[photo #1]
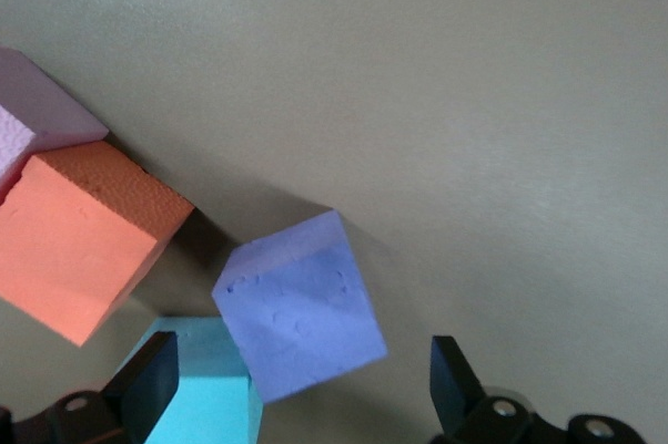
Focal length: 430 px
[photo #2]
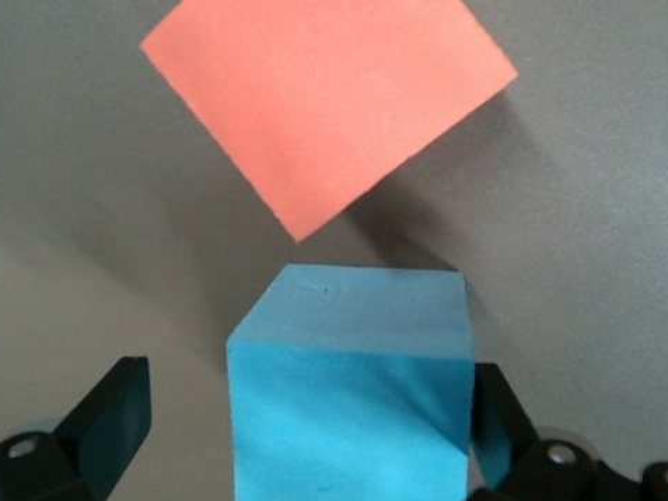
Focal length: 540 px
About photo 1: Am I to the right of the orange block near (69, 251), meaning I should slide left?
Yep
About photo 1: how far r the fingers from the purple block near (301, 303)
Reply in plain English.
2.7 cm.
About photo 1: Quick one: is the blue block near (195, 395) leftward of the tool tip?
Yep
